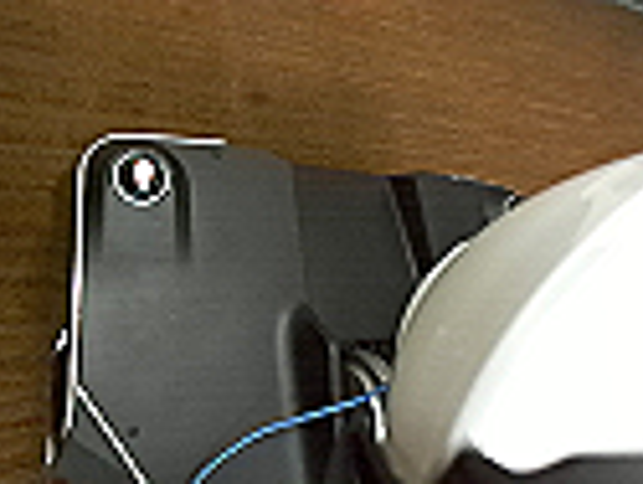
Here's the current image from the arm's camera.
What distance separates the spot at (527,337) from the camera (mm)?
128 mm.
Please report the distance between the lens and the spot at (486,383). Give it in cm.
It's roughly 12.5 cm from the lens.
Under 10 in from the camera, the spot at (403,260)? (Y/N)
N
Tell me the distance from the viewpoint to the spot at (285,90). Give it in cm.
76.3 cm or so.
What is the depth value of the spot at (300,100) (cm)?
It's roughly 76.1 cm from the lens.
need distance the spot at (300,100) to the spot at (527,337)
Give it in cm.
The distance is about 68.9 cm.
